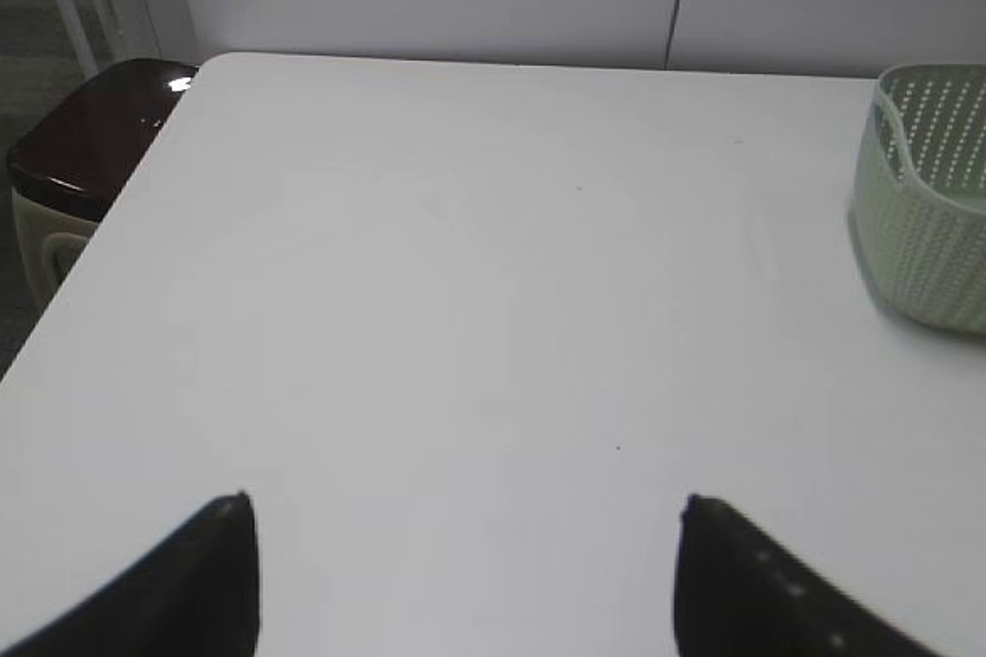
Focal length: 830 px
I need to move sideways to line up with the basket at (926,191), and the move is 23 cm to the right.
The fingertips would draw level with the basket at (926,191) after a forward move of 31 cm.
